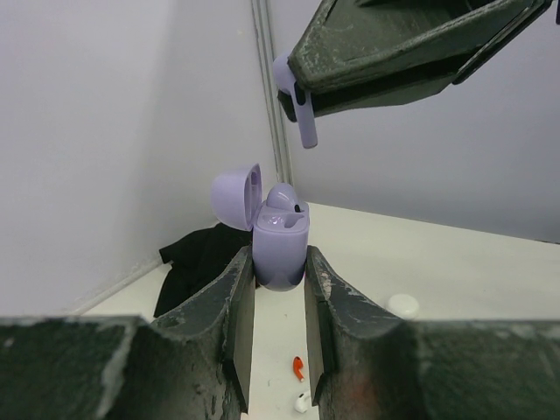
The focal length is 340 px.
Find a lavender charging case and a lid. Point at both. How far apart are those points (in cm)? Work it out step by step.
Lavender charging case: pixel (276, 219), depth: about 12.1 cm
Lid: pixel (236, 197), depth: about 11.9 cm
Difference across the image: about 1.6 cm
Depth difference = 12.1 - 11.9 = 0.2 cm
Straight-line distance = sqrt(difference across the image^2 + depth difference^2) = sqrt(1.6^2 + 0.2^2) = 1.6 cm
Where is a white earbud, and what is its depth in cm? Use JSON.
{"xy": [302, 404], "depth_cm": 40.0}
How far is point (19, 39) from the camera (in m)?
0.491
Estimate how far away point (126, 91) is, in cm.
63.0
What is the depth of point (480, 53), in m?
0.135
